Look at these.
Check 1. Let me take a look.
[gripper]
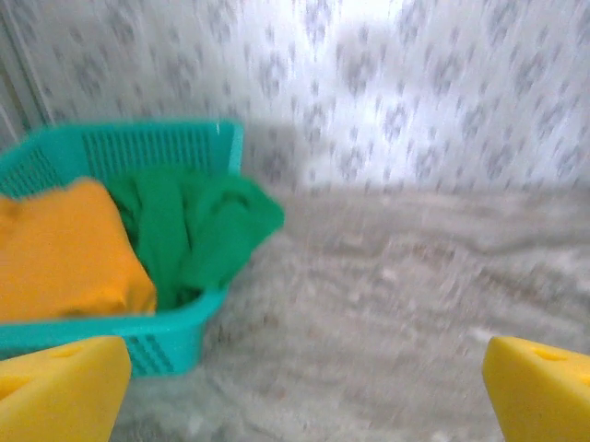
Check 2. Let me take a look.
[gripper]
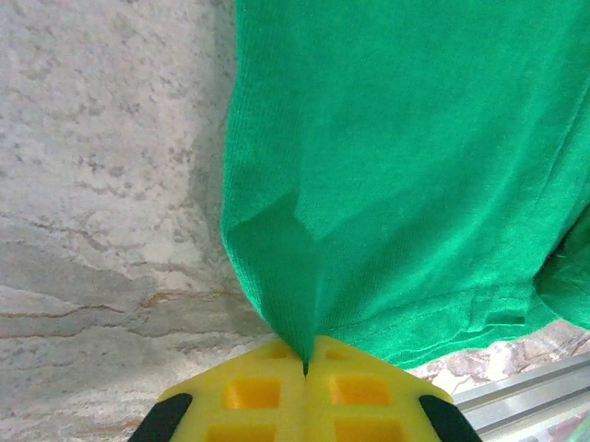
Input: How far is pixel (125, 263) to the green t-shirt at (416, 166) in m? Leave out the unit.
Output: 0.073
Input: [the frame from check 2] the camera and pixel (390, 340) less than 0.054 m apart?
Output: no
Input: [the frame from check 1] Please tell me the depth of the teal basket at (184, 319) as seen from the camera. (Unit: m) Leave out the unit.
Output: 0.213
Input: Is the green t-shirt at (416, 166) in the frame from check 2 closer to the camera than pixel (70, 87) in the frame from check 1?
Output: yes
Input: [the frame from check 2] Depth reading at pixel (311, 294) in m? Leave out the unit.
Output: 0.091
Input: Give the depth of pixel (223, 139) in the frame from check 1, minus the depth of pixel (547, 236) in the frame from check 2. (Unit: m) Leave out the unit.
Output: 0.351
